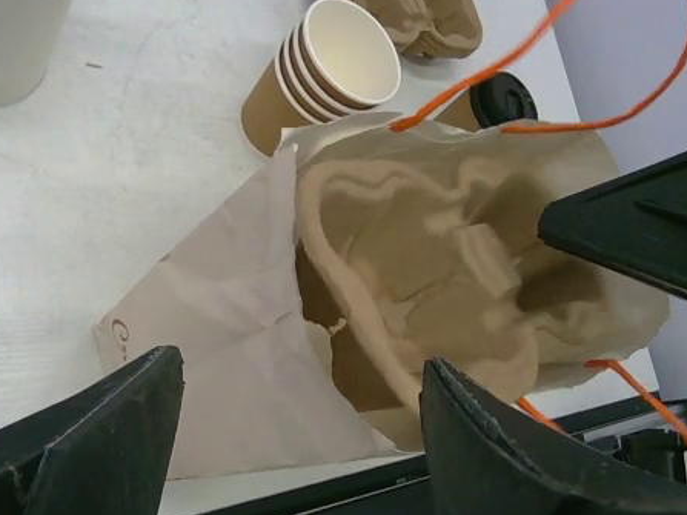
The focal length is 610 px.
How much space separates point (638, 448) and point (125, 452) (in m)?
0.568

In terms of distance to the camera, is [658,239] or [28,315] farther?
[28,315]

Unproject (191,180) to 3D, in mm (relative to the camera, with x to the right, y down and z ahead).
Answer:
(-123, -62, 489)

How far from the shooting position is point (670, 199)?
218 mm

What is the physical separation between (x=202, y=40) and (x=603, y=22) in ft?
2.242

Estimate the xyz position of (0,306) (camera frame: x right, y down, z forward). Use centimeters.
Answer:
(-22.0, 3.1, 37.5)

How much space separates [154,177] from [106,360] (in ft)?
0.496

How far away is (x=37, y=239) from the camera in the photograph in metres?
0.402

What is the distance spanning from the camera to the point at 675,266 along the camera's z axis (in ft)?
0.707

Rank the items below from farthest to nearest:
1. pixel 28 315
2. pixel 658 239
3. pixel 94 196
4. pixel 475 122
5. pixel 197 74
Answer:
pixel 475 122
pixel 197 74
pixel 94 196
pixel 28 315
pixel 658 239

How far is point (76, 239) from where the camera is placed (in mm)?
418

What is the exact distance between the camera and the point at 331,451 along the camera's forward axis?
0.742 ft

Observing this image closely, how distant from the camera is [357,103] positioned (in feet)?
1.453

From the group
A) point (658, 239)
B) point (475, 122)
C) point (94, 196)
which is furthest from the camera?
point (475, 122)

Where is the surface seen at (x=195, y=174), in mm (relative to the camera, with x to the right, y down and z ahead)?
(-120, -67, 493)

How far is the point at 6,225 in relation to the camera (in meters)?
0.393

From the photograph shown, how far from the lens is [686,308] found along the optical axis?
2.747 ft

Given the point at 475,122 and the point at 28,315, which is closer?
the point at 28,315

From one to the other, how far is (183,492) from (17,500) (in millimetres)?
372

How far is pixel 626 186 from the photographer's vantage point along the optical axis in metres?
0.226

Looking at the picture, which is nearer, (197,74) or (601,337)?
(601,337)

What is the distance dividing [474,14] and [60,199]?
516 mm

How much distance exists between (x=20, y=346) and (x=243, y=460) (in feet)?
0.634
